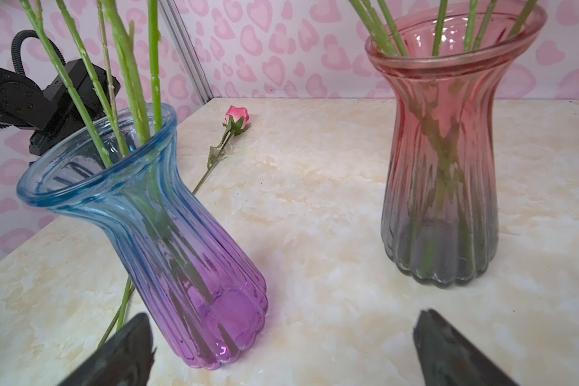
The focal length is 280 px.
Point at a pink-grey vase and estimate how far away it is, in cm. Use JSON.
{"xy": [445, 175], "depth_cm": 21.5}
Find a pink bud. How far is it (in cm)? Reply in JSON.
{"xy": [237, 114], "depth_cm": 63.7}
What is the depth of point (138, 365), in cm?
8.5
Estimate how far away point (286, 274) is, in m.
0.333
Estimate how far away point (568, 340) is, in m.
0.219
